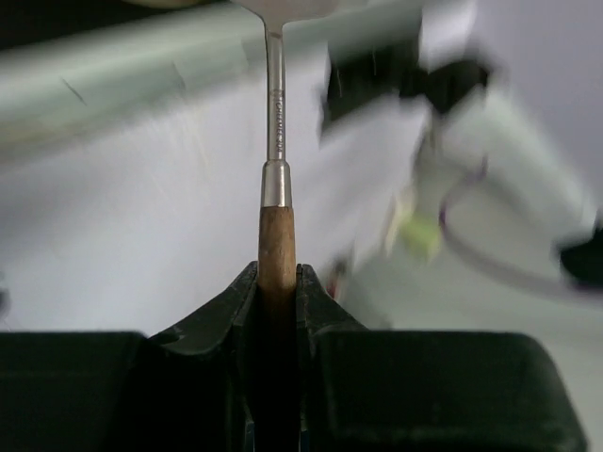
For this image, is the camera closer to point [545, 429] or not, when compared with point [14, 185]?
yes
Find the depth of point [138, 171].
333 mm
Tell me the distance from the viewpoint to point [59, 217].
302 mm
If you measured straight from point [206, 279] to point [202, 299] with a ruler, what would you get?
43 mm
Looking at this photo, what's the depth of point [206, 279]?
521 mm
